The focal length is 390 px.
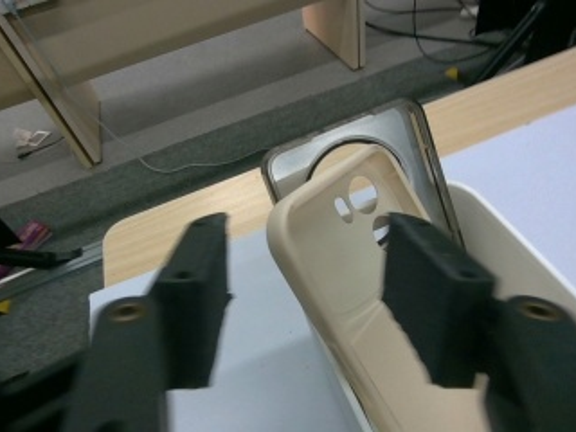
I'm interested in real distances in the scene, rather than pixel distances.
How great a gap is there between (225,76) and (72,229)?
1.016 meters

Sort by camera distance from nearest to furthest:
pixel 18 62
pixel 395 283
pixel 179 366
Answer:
1. pixel 179 366
2. pixel 395 283
3. pixel 18 62

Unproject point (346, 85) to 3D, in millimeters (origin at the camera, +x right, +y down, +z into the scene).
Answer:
(246, -554, 1668)

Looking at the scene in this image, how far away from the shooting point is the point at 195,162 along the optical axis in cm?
150.0

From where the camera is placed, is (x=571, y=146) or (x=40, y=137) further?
(x=40, y=137)

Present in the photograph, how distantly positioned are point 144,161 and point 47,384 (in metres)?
1.614

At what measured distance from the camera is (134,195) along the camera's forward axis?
1.436 metres

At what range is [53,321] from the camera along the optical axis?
111.6 centimetres

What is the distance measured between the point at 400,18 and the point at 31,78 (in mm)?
1674

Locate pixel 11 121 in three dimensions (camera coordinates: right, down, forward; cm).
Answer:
(-143.9, -49.2, 197.2)

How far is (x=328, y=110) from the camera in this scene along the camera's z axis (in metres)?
1.570

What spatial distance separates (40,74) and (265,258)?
1.411 metres

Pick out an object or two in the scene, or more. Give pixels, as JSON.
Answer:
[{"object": "beige phone case", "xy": [350, 270]}]

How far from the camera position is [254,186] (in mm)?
392

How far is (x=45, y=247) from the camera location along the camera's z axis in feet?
4.361

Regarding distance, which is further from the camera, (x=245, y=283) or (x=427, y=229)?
(x=245, y=283)

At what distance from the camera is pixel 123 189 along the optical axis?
146.6 cm

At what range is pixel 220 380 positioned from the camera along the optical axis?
0.248 m
